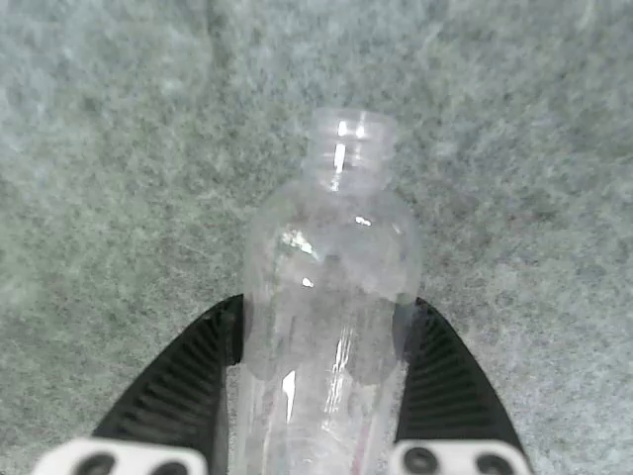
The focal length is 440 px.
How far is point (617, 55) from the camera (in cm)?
10.2
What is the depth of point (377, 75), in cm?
10.5
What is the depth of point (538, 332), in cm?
13.5
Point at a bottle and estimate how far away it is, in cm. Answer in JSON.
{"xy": [332, 244], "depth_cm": 11.5}
